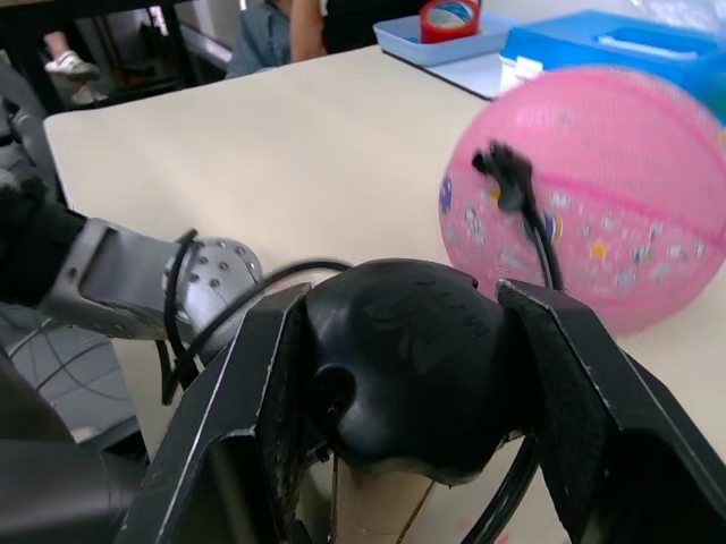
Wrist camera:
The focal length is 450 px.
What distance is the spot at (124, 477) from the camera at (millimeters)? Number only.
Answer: 424
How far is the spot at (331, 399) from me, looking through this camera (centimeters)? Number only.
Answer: 7.4
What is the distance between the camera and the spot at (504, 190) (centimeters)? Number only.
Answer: 21.5
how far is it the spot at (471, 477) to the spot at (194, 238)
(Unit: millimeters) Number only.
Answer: 239
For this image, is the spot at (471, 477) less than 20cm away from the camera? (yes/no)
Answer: yes
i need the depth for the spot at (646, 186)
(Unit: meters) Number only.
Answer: 0.215
